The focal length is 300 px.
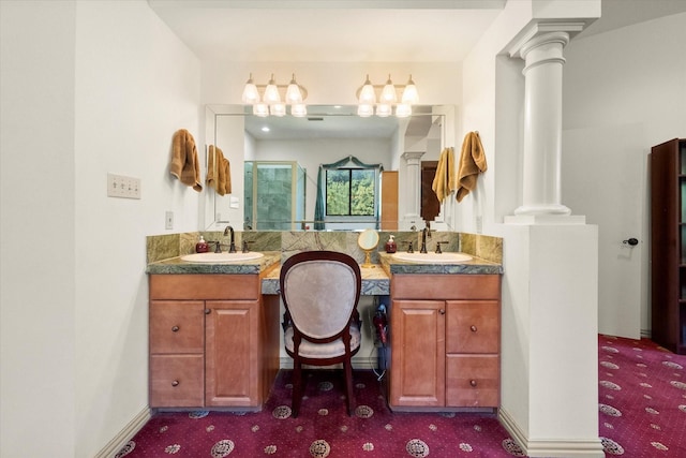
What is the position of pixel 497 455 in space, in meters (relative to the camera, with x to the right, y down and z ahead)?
(0.70, 1.02, 1.37)

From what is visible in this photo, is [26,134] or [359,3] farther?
[359,3]

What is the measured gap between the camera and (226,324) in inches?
63.6

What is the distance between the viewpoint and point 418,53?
2066mm

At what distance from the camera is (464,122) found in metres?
2.14

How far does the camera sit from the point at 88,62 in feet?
4.09

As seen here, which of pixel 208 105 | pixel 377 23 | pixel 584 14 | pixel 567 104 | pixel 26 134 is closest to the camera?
pixel 26 134

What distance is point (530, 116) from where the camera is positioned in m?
1.55

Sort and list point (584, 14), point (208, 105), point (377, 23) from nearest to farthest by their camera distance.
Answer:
point (584, 14) → point (377, 23) → point (208, 105)

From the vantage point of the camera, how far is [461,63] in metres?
2.19

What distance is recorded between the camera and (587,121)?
2.81 metres

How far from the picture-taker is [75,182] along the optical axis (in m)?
1.18

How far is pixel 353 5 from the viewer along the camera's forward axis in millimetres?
1648

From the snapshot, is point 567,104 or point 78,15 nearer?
point 78,15

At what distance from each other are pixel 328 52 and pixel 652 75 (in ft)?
9.59

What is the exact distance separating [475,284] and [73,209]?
185cm

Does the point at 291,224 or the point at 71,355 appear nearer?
the point at 71,355

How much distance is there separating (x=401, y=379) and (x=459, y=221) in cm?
119

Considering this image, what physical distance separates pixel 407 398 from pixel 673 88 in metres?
3.45

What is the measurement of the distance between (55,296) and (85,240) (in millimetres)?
236

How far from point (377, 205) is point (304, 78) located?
3.47ft

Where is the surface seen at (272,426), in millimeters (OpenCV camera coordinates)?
(-361, 1013, 1559)

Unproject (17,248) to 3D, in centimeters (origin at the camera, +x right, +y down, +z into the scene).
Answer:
(-128, 8, 119)
